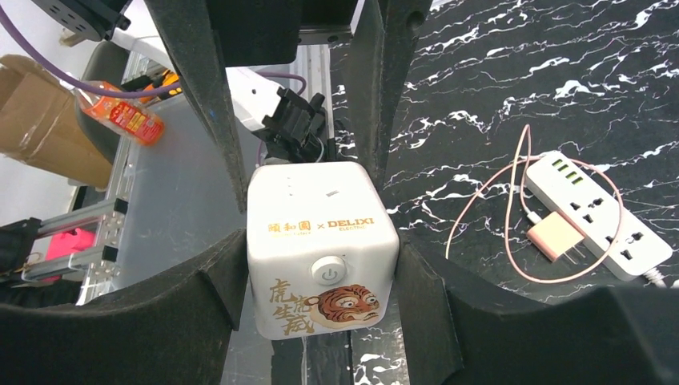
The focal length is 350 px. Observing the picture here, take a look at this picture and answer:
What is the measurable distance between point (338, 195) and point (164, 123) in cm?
82.4

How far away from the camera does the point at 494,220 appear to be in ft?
1.480

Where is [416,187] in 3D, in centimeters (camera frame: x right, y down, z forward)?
(11.3, -1.3, 51.2)

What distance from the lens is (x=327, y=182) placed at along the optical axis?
0.490 ft

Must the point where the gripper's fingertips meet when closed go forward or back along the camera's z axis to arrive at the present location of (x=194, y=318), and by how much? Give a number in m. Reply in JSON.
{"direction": "back", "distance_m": 0.061}

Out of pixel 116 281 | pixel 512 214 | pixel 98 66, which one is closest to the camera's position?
pixel 512 214

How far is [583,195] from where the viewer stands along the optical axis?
39.5 cm

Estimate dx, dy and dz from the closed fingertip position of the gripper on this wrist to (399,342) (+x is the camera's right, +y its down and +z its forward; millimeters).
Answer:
(83, 167, 290)

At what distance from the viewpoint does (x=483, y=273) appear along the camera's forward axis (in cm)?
43.2

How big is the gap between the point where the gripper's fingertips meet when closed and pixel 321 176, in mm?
27

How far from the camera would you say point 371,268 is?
0.432 ft

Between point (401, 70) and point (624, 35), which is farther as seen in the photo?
point (624, 35)

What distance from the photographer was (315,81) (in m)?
0.684

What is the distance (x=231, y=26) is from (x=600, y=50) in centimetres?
55.4

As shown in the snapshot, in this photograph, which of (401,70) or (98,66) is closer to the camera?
(401,70)

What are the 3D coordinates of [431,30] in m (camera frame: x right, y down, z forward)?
(0.163, -0.295, 0.619)

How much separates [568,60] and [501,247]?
0.296 meters

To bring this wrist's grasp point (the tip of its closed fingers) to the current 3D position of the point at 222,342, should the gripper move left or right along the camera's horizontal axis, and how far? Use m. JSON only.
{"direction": "left", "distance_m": 0.029}

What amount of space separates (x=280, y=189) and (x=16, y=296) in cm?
101.8

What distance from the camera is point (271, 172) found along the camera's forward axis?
0.152m

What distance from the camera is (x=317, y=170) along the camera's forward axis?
15.6 centimetres

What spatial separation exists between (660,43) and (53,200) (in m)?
2.680

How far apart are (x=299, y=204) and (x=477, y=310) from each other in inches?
3.43

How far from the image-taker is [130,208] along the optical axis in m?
0.758

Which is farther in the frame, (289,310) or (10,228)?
(10,228)

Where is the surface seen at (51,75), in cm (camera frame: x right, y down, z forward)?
(-86.3, -35.9, 102.7)

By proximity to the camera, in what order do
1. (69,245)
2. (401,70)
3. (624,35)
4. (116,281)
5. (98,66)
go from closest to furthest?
(401,70)
(624,35)
(116,281)
(69,245)
(98,66)
